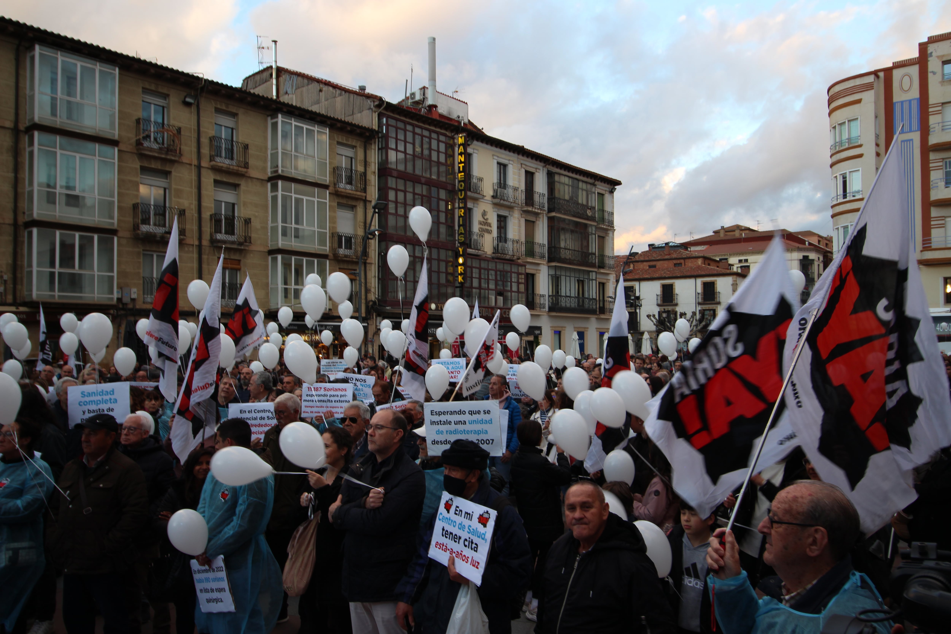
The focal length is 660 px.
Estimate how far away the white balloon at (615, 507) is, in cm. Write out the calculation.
Edge pixels: (603, 490), (627, 520)
True span ≈ 21.5 cm
Span in the image = √((627 − 603)² + (520 − 490)²) = 38 px
Depth = focal length × true span / span in the image = 660 × 21.5 / 38 = 373.4 cm
